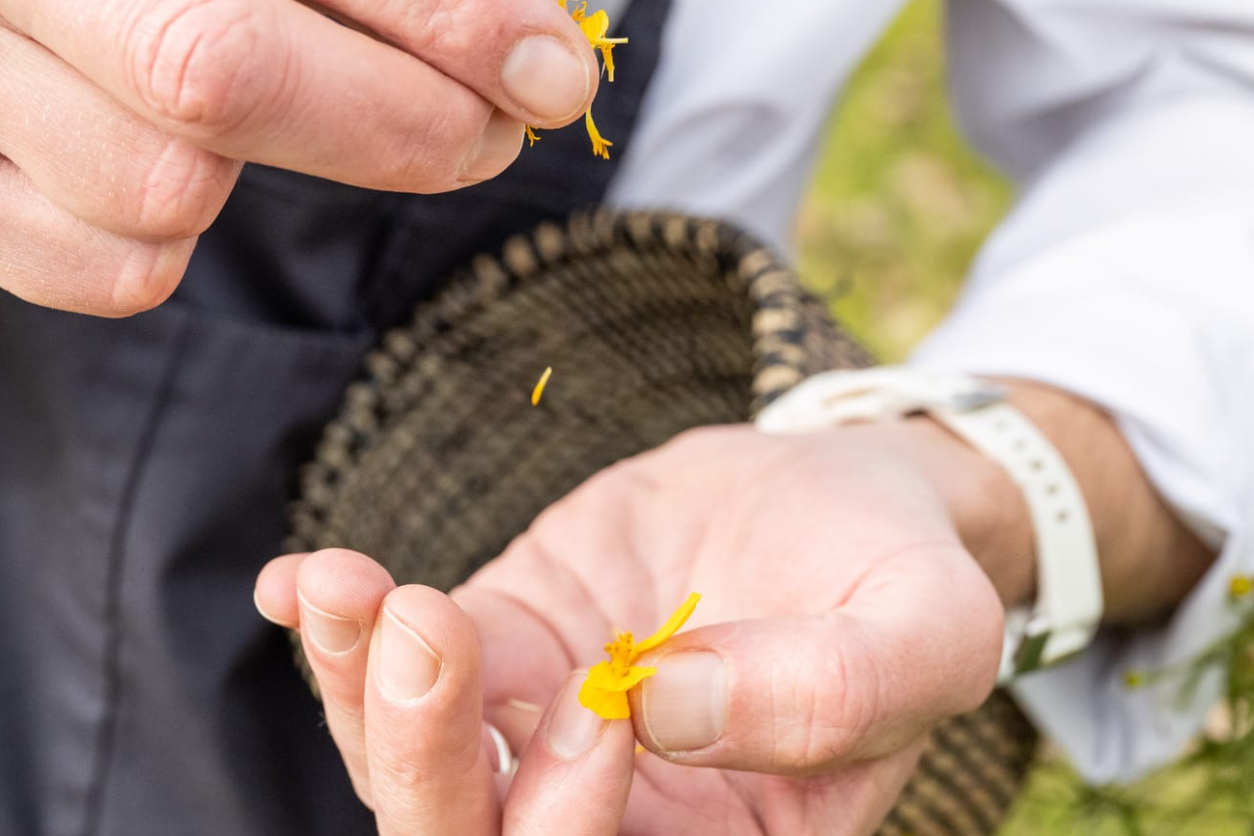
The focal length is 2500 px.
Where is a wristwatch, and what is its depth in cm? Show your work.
Position in the image: (1013, 451)
Endpoints: (830, 373), (1100, 607)
Size in the image = √((1100 − 830)² + (607 − 373)²) = 357 px
Physical size ≈ 7.9 cm
Distance = focal length × physical size / size in the image = 2500 × 7.9 / 357 = 55.3 cm
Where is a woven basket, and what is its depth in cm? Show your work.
Position in the image: (620, 401)
Endpoints: (443, 290), (997, 824)
Size in the image = √((997 − 443)² + (824 − 290)²) = 769 px
Physical size ≈ 18.8 cm
Distance = focal length × physical size / size in the image = 2500 × 18.8 / 769 = 61.1 cm
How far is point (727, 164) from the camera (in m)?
0.72
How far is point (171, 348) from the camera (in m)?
0.57
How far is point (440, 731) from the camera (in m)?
0.39
